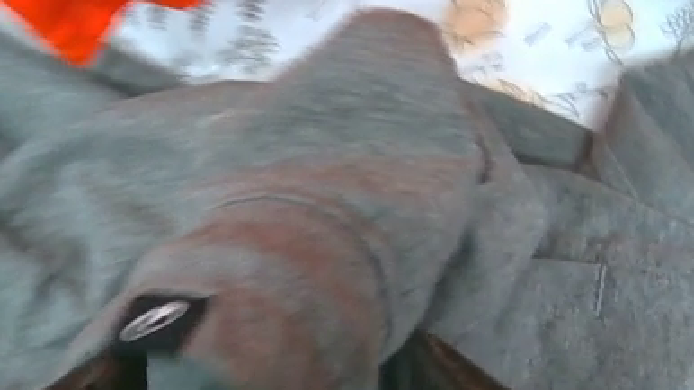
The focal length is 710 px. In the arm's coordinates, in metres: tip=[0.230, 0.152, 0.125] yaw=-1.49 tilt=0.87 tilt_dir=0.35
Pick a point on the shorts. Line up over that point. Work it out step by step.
Shorts: at (646, 286)
Where the gripper would land: (278, 350)
Error right in the image ≈ 0.083 m
Error up in the image ≈ 0.009 m
Image right, in the arm's axes = (cos(yaw), sin(yaw)) = (cos(-1.49), sin(-1.49)) = (0.081, -0.997)
Image up, in the arm's axes = (-sin(yaw), cos(yaw)) = (0.997, 0.081)
Move = error right · image right + error up · image up = 0.083 · (0.081, -0.997) + 0.009 · (0.997, 0.081) = (0.016, -0.082) m
Goal = tip + move = (0.230, 0.152) + (0.016, -0.082) = (0.246, 0.070) m
Distance to move = √(0.016² + (-0.082)²) = 0.084 m
Already lined up (within 0.02 m)? 0.084 ≥ 0.02, so no
